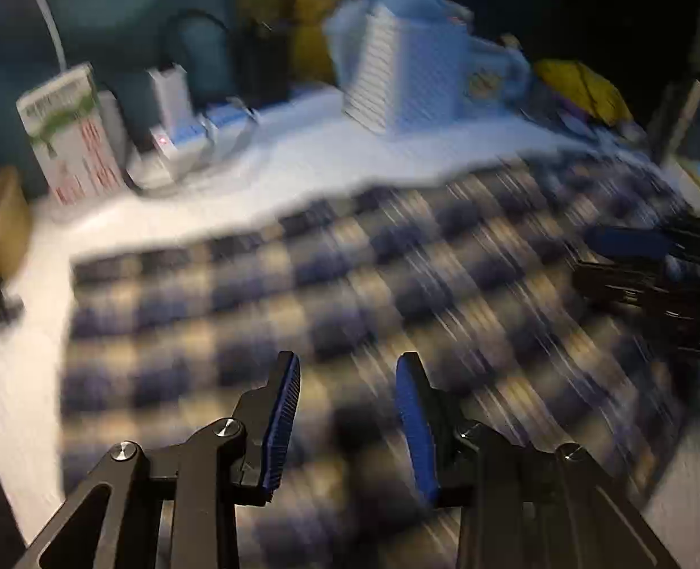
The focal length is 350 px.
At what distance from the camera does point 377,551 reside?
0.347 ft

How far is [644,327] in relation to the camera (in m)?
0.152

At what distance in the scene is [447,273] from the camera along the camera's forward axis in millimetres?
185

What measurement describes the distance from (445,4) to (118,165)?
0.307 meters

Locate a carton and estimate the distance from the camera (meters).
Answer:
(66,132), 0.178 meters

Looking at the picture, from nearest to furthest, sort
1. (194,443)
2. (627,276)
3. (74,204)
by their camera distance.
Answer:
(194,443) < (627,276) < (74,204)

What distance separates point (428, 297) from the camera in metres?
0.176

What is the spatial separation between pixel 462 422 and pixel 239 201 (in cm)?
22.0

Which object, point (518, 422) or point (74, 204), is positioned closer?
point (518, 422)

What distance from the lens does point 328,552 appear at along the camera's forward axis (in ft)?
0.345

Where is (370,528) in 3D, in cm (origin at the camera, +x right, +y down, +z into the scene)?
(0.8, 9.5, 11.2)

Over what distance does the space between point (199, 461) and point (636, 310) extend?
227 millimetres

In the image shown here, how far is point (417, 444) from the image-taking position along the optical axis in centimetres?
8.2

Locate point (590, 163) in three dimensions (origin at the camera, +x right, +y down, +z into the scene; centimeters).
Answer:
(20.6, -10.1, 23.2)

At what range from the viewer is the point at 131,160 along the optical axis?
0.261 m

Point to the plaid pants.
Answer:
(351, 296)

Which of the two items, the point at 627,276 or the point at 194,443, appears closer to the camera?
the point at 194,443

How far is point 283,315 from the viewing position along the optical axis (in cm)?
17.2

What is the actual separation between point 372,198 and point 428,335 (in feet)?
0.330
